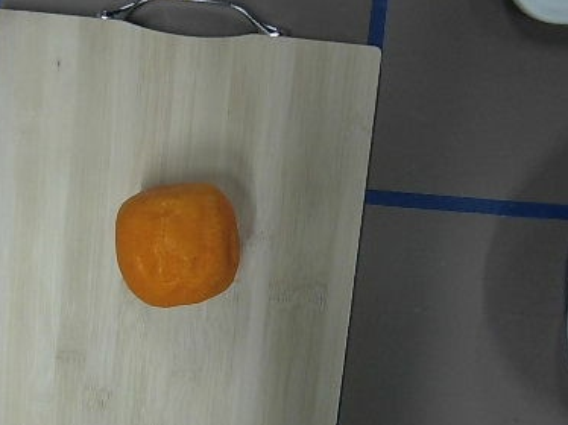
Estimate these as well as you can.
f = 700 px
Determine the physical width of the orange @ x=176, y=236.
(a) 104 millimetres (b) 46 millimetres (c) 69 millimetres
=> (c)
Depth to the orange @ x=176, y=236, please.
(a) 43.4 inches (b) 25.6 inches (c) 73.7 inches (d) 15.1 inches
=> (d)
